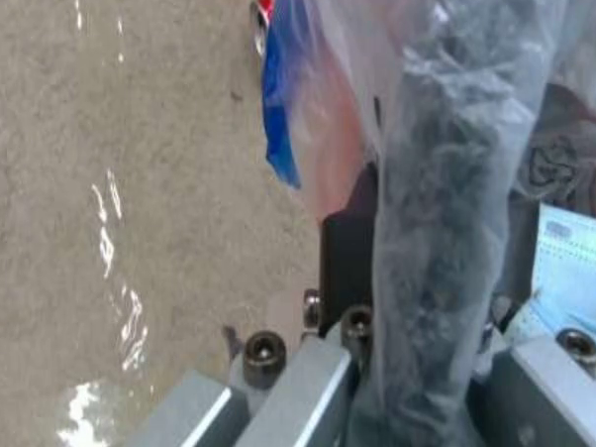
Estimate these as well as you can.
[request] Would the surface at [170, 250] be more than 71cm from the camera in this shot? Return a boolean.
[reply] False
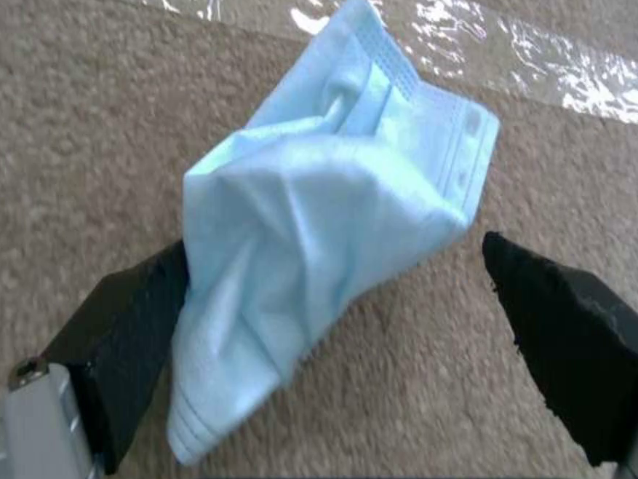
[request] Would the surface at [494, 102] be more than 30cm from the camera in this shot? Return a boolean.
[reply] False
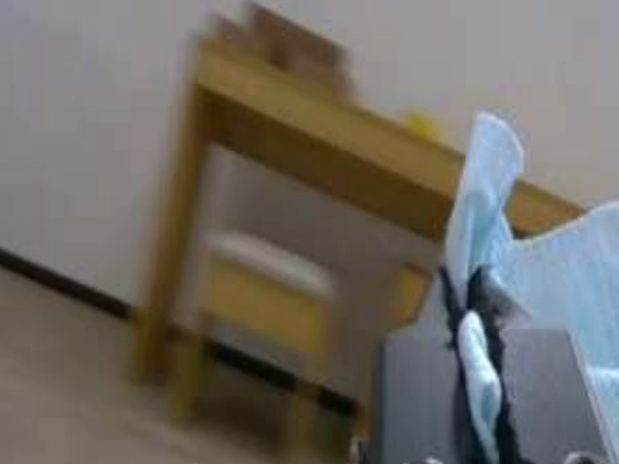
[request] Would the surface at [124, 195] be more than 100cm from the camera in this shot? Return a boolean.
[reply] True
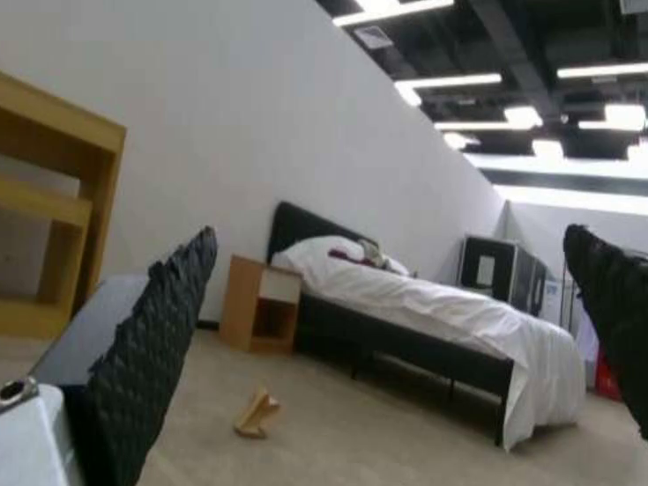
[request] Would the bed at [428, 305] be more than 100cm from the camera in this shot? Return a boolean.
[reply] True
